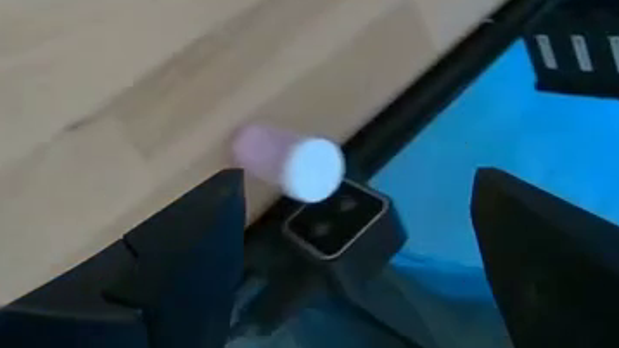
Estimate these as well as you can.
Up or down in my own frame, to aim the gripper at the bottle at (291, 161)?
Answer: down
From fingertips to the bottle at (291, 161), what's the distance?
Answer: 11.8 centimeters
